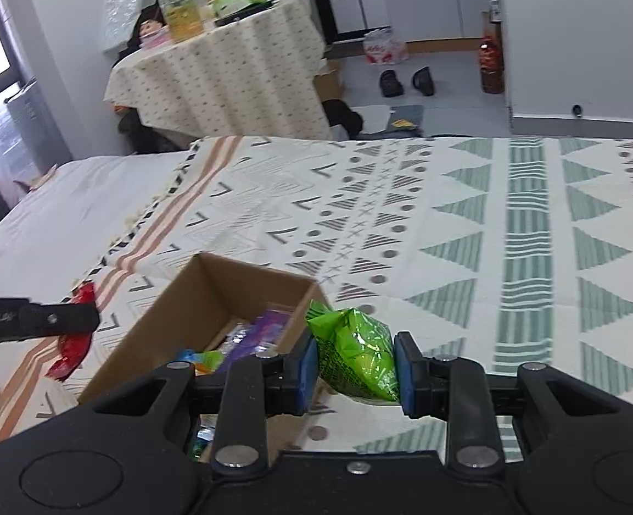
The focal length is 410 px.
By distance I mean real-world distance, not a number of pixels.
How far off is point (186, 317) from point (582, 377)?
1.258ft

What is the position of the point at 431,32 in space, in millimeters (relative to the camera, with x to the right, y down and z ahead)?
(753, -1531, 2405)

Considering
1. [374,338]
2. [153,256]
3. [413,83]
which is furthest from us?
[413,83]

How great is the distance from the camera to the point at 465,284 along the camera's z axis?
0.416 m

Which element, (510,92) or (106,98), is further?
(510,92)

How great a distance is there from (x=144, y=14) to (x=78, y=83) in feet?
1.363

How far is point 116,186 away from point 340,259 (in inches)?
27.61

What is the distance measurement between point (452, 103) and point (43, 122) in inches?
85.75

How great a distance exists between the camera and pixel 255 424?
0.225ft

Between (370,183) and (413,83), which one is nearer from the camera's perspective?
(370,183)

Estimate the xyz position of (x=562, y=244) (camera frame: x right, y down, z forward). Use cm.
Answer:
(28.0, -1.3, 40.9)

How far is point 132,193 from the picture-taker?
33.97 inches

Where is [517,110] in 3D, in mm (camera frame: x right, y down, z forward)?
(812, -596, 1446)

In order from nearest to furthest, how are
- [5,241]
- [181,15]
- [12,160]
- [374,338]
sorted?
[374,338] < [181,15] < [5,241] < [12,160]

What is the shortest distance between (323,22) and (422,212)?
3.274 meters

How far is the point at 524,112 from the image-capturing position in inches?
56.55

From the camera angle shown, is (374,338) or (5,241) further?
(5,241)

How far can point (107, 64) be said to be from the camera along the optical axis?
1538 mm

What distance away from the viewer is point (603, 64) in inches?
44.37

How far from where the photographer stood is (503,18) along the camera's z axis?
128.9cm

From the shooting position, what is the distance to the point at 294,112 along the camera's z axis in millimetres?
1031

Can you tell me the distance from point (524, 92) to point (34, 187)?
1889mm

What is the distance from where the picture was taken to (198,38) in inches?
32.23
